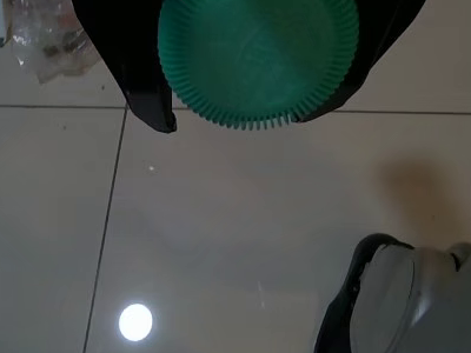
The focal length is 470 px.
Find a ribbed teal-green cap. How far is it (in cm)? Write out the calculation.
Pixel: (258, 25)
Endpoints: (159, 22), (357, 22)
Apparent size = 357 - 159 = 198 px
Actual size ~ 2.9 cm
Distance = focal length * actual size / apparent size = 470 * 2.9 / 198 = 6.9 cm
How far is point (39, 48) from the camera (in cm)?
64.2
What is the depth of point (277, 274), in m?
0.58
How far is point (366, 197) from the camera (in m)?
0.58
